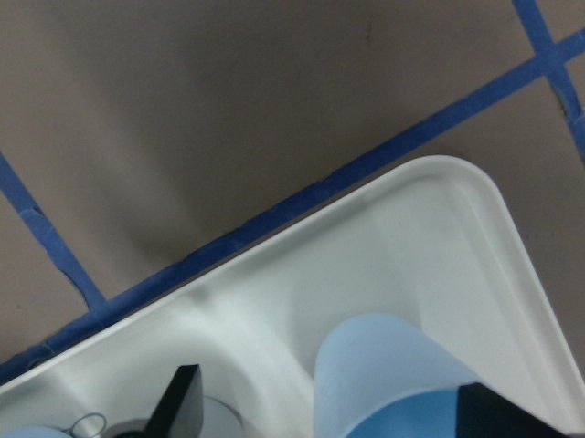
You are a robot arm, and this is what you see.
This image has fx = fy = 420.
the point at column 415, row 288 depth estimate:
208 millimetres.
camera-to-point at column 528, row 289 distance:
209 millimetres.
the point at column 12, row 167 z distance from camera:
187 millimetres.
sensor-to-point at column 151, row 83 distance:
185 millimetres.
range to the point at column 142, row 55:
183 millimetres.
